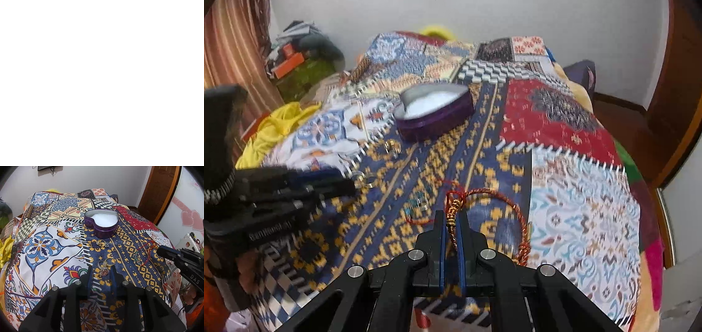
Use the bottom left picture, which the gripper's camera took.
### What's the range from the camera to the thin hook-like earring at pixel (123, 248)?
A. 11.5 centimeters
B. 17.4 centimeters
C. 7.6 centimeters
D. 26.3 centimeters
B.

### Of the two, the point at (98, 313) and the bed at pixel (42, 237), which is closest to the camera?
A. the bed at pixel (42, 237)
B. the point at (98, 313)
B.

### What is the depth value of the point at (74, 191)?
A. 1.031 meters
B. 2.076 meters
A.

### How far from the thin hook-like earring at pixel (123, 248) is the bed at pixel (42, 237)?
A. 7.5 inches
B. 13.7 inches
A.

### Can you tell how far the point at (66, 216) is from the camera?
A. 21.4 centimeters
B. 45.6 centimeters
A.

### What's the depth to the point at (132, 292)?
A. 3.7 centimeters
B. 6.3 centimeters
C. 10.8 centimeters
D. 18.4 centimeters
B.

